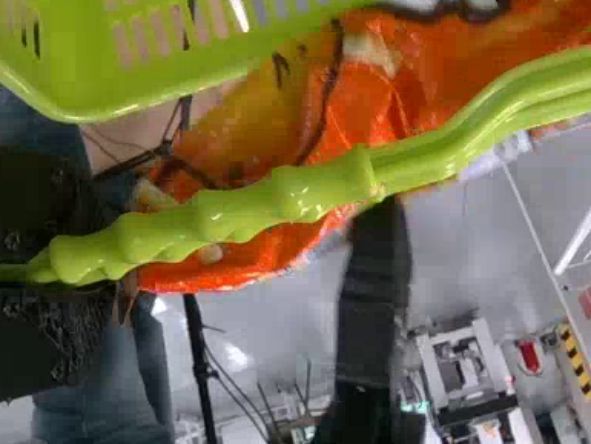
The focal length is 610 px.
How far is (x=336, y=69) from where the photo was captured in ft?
0.607

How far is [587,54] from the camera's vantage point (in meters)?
0.151

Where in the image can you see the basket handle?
(215,226)

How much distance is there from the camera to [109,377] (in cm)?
116.7

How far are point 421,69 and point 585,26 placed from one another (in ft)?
0.156

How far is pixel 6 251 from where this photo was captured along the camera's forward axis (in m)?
0.148

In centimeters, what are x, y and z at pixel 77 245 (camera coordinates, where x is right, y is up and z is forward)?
(-5.5, -0.6, 15.6)

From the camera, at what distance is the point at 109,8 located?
37.2 centimetres

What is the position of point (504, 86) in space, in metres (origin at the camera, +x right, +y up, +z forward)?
(0.052, 0.033, 0.150)

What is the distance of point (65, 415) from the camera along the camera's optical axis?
1.135m

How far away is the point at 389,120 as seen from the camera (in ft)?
0.611

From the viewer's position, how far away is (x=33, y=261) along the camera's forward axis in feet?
0.502
